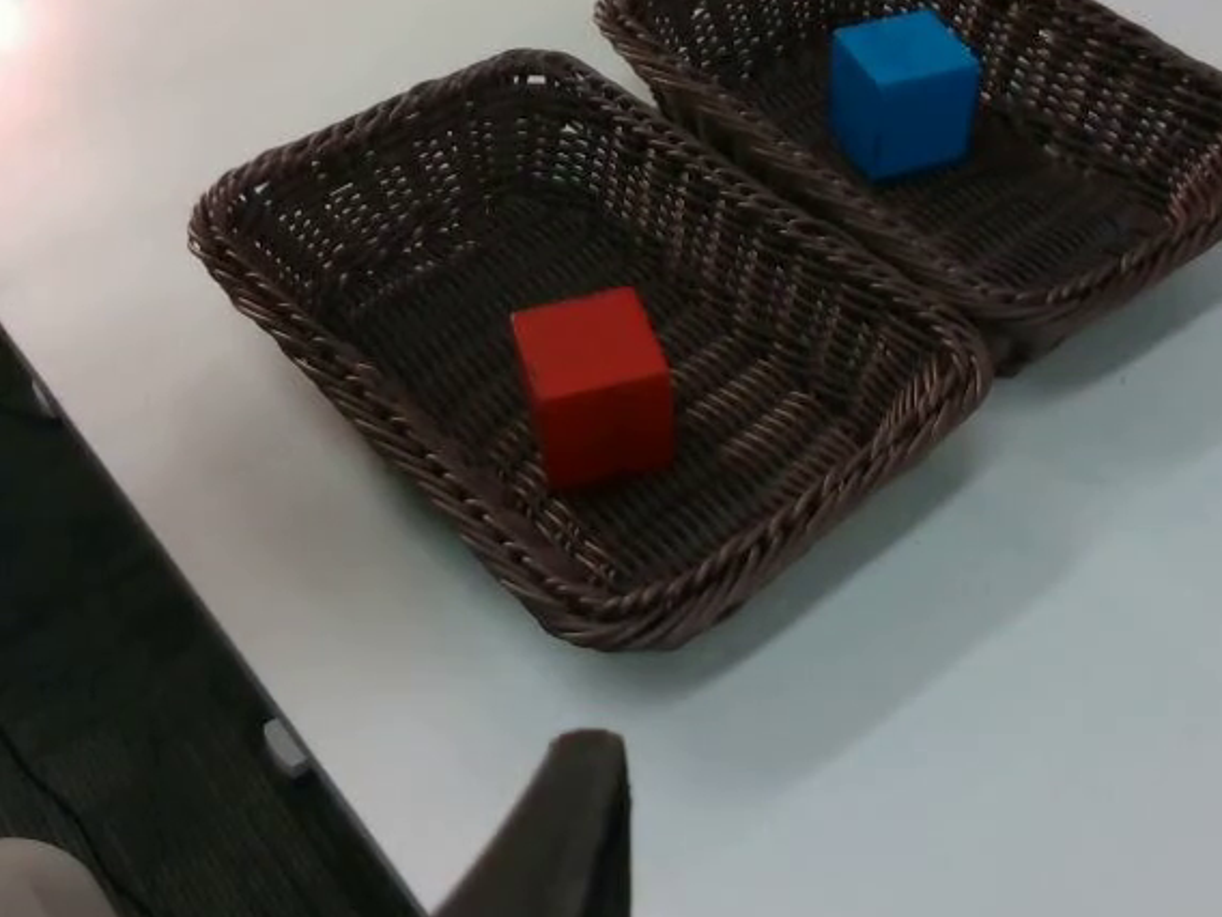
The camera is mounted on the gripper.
Checking: how far is the red cube from my camera right now, in m? 0.459
Set the gripper width for the red cube: how wide is it, in m? 0.051
